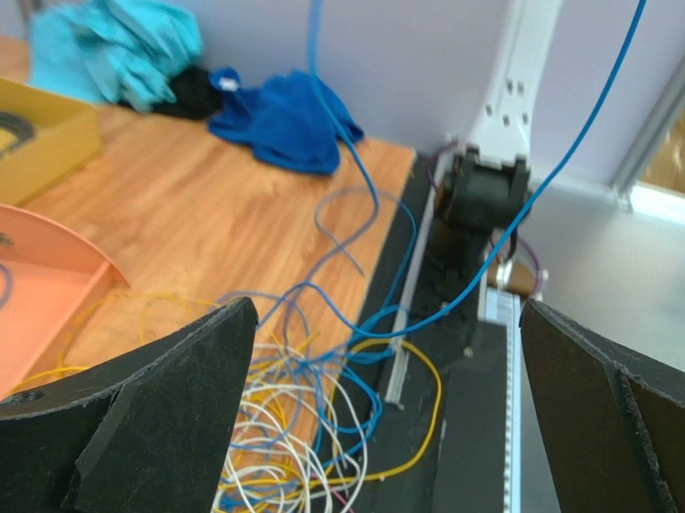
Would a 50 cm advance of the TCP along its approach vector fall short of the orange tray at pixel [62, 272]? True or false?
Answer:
False.
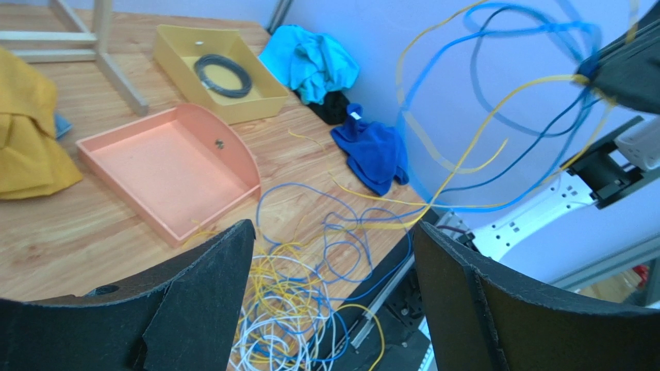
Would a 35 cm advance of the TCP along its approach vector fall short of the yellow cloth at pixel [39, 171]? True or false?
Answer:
False.
